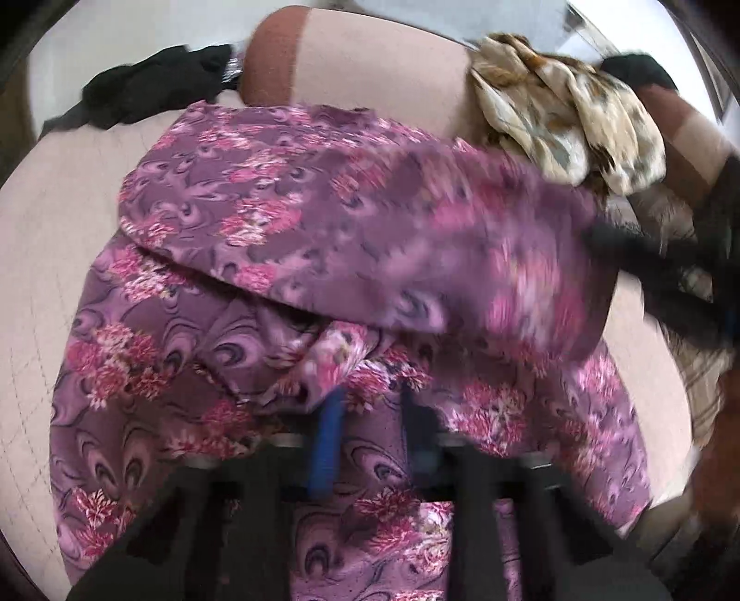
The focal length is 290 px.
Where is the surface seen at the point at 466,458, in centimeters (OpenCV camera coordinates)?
(2.7, 4.1, 6.8)

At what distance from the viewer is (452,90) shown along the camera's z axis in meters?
0.398

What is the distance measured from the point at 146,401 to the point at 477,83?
63.0 centimetres

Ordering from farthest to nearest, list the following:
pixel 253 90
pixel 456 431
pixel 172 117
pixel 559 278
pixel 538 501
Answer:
pixel 253 90 → pixel 172 117 → pixel 456 431 → pixel 559 278 → pixel 538 501

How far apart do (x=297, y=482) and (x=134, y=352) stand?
0.128 m

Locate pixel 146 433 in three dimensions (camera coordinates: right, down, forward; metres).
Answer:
(-0.111, 0.062, 0.100)

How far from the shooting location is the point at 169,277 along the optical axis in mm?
152

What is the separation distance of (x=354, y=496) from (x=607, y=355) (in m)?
0.281

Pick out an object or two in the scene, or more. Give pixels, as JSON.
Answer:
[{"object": "black cloth", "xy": [153, 87]}]

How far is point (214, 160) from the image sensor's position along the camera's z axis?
0.681 feet

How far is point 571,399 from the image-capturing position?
18.3 centimetres

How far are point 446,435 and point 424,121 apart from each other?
540mm

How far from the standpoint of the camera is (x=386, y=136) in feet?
1.057

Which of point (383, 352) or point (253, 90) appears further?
point (253, 90)

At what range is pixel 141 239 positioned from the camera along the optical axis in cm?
13.6

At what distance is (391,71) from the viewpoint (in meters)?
0.366

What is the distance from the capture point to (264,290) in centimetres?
12.8

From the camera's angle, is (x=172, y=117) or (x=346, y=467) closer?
(x=346, y=467)
